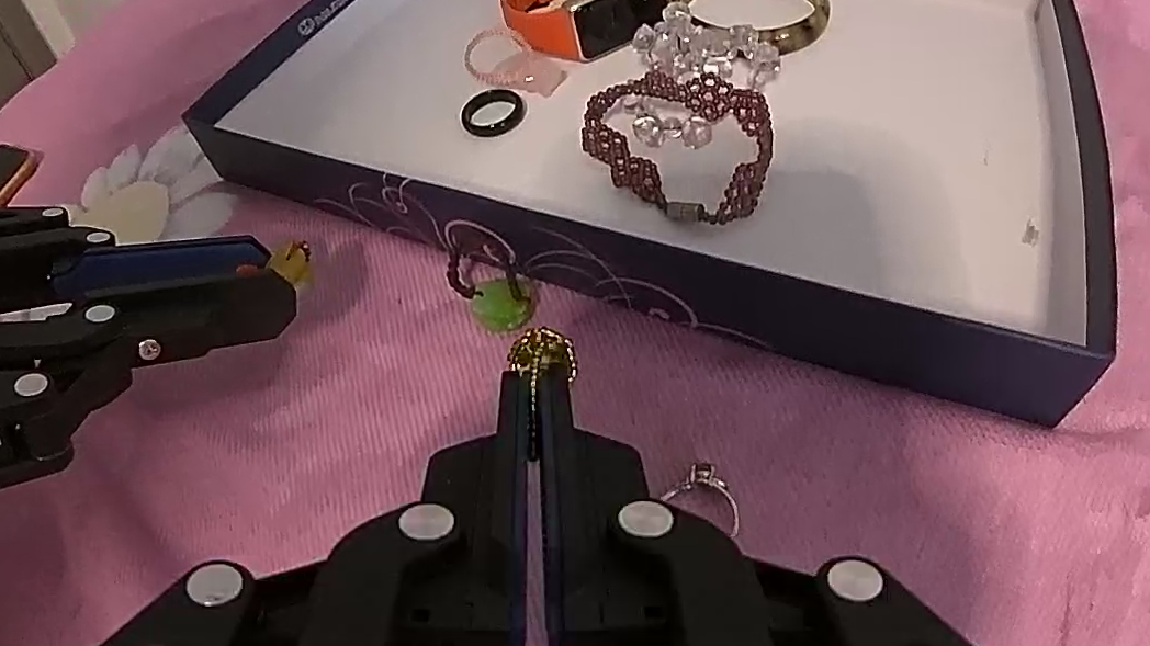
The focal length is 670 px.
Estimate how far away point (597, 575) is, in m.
0.072
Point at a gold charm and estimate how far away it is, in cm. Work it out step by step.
Pixel: (542, 350)
Edges: (509, 349), (575, 354)
Size in the image = √((575 - 509)² + (354 - 349)²) = 66 px
Actual size ≈ 1.3 cm
Depth = focal length · actual size / size in the image = 670 · 1.3 / 66 = 13.2 cm
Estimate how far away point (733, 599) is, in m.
0.063
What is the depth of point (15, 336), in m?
0.106
